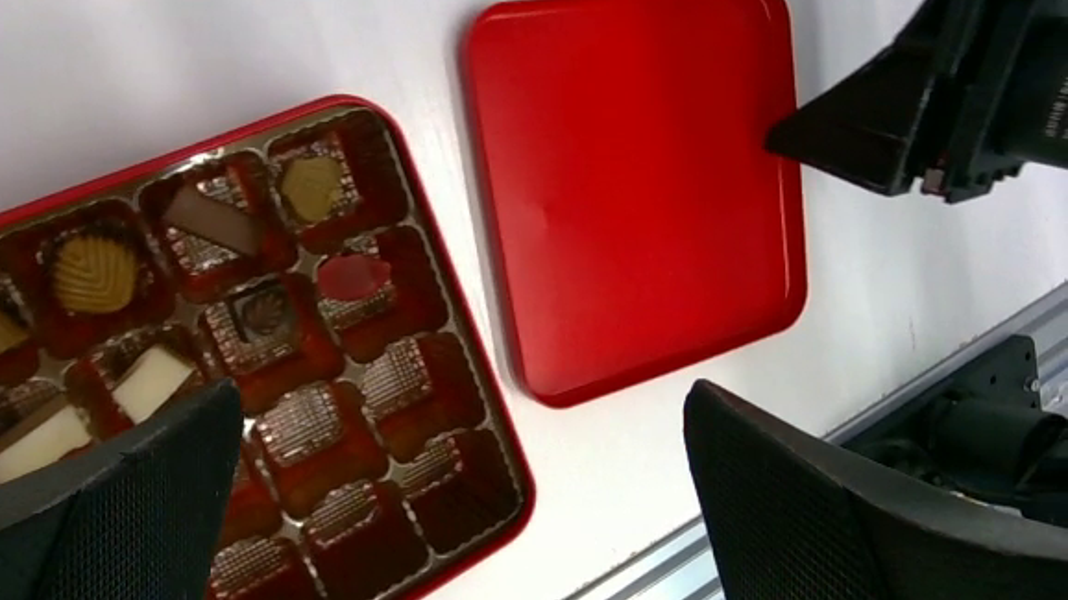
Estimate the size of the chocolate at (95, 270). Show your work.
Physical size ≈ 2.7 cm
Opposite edges: (95, 235), (95, 314)
Apparent size = 314 - 235 = 79 px
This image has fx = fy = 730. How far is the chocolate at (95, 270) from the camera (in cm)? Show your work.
Depth = focal length * physical size / apparent size = 730 * 2.7 / 79 = 24.9 cm
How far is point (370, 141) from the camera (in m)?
0.264
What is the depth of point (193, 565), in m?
0.124
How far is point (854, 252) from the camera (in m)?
0.431
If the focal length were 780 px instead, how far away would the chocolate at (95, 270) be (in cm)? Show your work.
Depth = focal length * physical size / apparent size = 780 * 2.7 / 79 = 26.7 cm
